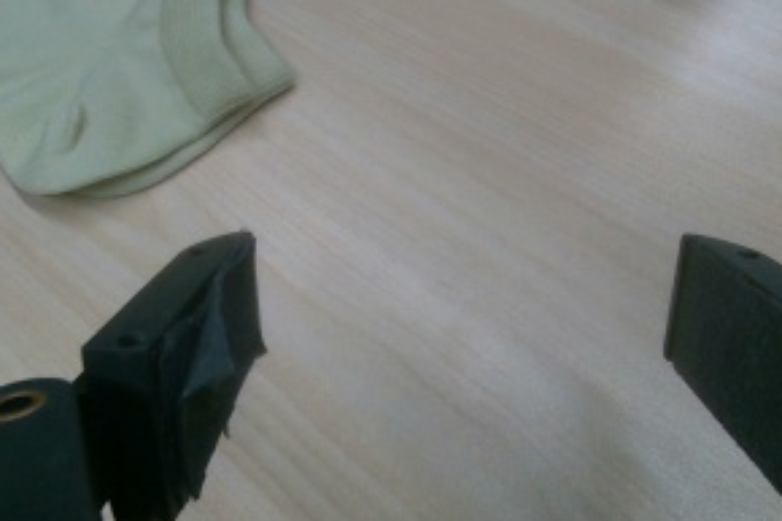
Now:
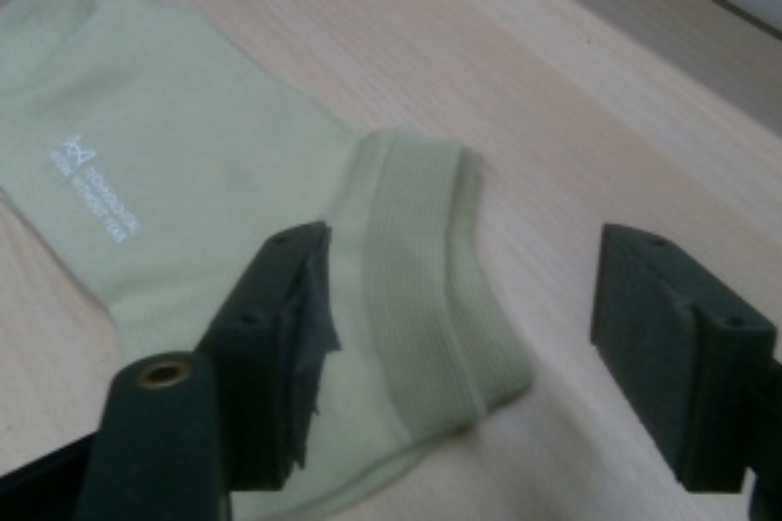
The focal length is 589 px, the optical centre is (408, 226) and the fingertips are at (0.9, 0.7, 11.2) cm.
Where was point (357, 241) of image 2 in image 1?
[156, 25]
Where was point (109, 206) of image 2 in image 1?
out of view
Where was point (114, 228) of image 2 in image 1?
out of view
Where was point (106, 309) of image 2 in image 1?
out of view
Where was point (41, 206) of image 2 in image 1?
out of view
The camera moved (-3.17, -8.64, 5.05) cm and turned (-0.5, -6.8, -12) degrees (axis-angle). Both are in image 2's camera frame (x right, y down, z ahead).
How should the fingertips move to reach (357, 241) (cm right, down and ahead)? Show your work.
Same point in image 1: (156, 25)
Lens distortion: small
Corrected for the turn = (156, 25) rotated by (0.5, 6.8, 12) degrees = (279, -12)
Parallax in y = -12 - 241 = -253 px
Pixels from centre = -12 - 226 = -238 px
Depth = (focal length · move down - pixels from centre · move ahead) / parallax = (589 · (-8.64) - (-238) · 5.05) / (-253) = (-5088.96 - (-1201.9)) / (-253) = -3887.06 / (-253) = 15.4 cm
Right of the camera = (x - centre x) · depth / focal length = (357 - 408) · 15.4 / 589 = -1.3 cm
Down from the camera = (y - centre y) · depth / focal length = (241 - 226) · 15.4 / 589 = 0.4 cm
From the fingertips = (right, down, depth) - fingertips = (-1.3, 0.4, 15.4) - (0.9, 0.7, 11.2) = (-2.2, -0.3, 4.2) cm
Between the fingers? no
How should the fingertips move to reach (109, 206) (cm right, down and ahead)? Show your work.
Same point in image 1: out of view, so can't triangulate
Depth ≈ 16.2 cm
Right of the camera = (x - centre x) · depth / focal length = (109 - 408) · 16.2 / 589 = -8.2 cm
Down from the camera = (y - centre y) · depth / focal length = (206 - 226) · 16.2 / 589 = -0.6 cm
From the fingertips = (right, down, depth) - fingertips = (-8.2, -0.6, 16.2) - (0.9, 0.7, 11.2) = (-9.1, -1.3, 5.0) cm
Between the fingers? no
